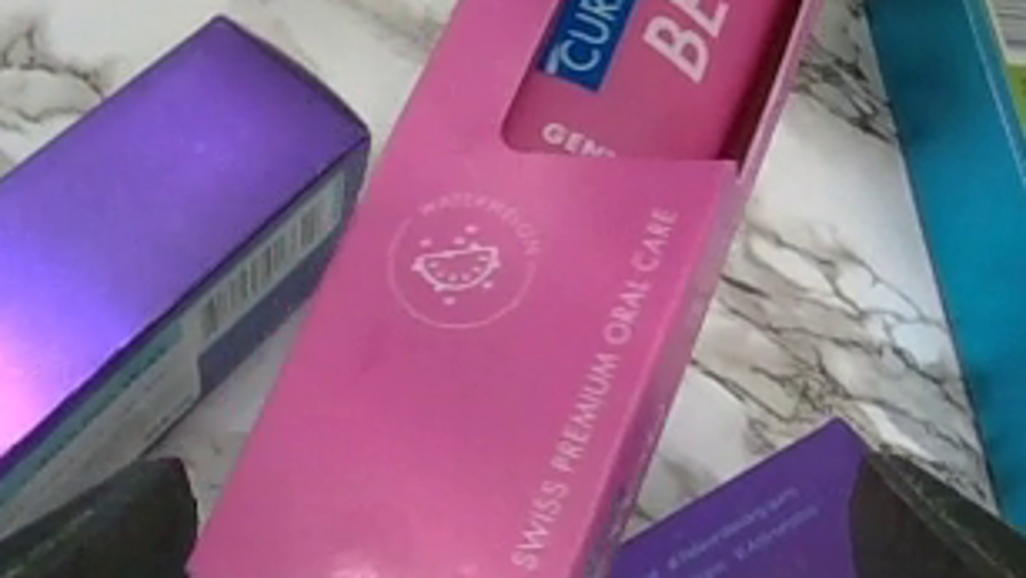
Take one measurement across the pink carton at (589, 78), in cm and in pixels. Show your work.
True size ≈ 4.0 cm
Opposite edges: (448, 25), (764, 145)
Apparent size = √((764 − 448)² + (145 − 25)²) = 338 px
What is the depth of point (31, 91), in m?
0.30
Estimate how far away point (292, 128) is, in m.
0.26
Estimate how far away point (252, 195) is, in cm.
24.9
